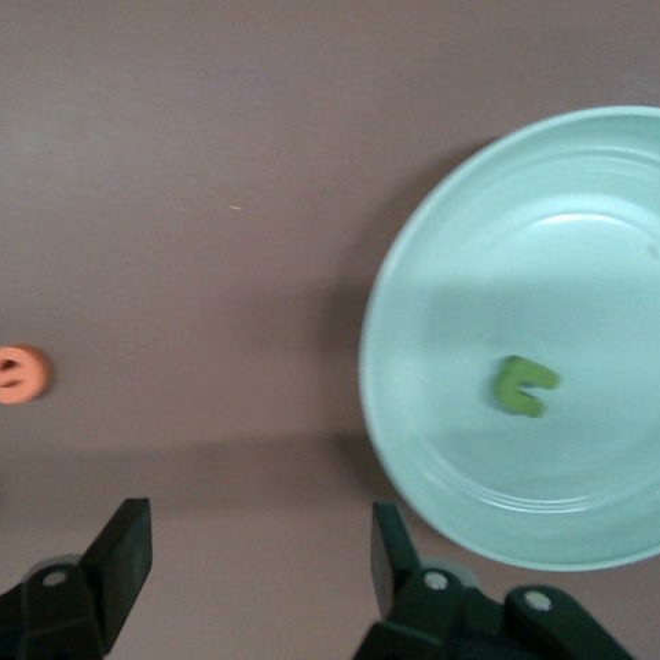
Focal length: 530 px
The left/right gap between the gripper fingers and the mint-green plate seen at x=572, y=250 measures 5.2 inches to the right.
The remaining forward travel before the fingers are even with the mint-green plate seen at x=572, y=250 is 3.0 inches.
